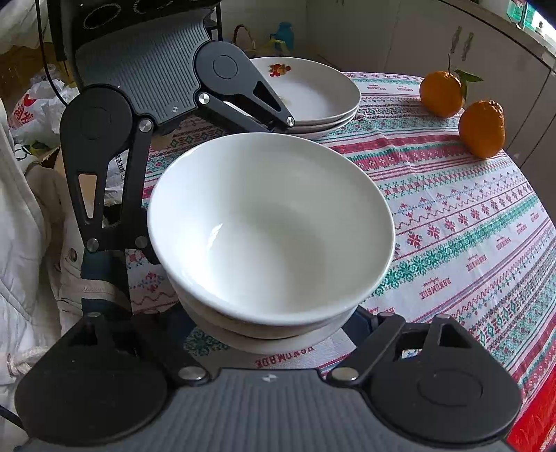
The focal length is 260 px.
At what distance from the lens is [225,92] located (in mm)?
140

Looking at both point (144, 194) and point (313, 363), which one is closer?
point (313, 363)

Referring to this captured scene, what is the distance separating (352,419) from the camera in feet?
0.13

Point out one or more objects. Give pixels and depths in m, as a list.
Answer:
- patterned tablecloth (469, 226): 0.224 m

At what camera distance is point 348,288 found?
4.11 inches

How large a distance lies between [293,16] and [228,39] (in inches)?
19.00

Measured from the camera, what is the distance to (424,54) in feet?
2.51

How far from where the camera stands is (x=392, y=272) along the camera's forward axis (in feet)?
0.65

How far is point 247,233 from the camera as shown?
5.69 inches

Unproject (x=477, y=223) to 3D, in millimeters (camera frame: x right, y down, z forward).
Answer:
(239, -18, 226)

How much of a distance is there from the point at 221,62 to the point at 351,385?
0.572 ft

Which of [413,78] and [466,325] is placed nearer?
[466,325]

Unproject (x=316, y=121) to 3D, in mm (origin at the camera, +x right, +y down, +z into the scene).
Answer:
(42, -108, 218)

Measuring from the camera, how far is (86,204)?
110 mm

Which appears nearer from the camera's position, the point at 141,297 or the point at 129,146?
the point at 129,146

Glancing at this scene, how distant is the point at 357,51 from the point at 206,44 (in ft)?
4.89

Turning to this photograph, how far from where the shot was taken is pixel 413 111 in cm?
33.1

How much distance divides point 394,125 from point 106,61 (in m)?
0.34
